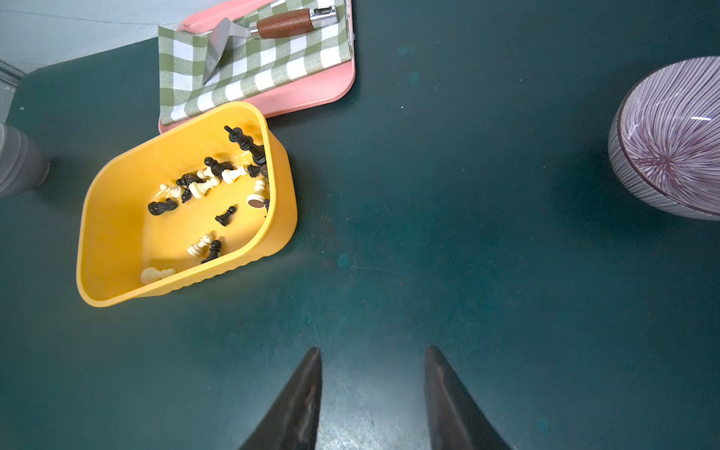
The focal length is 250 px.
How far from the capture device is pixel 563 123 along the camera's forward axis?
0.845ft

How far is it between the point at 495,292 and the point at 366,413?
159 mm

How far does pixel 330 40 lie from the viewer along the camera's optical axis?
34.0 cm

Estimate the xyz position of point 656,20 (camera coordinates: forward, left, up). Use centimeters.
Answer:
(26.0, -30.2, 19.4)

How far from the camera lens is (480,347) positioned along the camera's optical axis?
22.6 cm

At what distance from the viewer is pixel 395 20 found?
1.132ft

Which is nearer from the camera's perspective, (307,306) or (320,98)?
(307,306)

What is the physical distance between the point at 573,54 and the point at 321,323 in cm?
38.2

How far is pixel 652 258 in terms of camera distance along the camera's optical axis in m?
0.212

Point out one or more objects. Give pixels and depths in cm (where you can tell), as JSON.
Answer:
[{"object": "box", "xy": [117, 218], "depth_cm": 31.6}, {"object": "striped bowl", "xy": [670, 140]}]

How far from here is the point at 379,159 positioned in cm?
29.8

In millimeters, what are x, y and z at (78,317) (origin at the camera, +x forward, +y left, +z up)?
(350, 398, -125)

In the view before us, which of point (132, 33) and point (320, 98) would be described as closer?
point (320, 98)

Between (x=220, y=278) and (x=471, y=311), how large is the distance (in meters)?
0.288

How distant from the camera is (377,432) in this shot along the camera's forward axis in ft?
0.748

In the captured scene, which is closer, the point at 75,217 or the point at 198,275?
the point at 198,275

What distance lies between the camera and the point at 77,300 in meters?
0.358

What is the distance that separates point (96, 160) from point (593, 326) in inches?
27.83
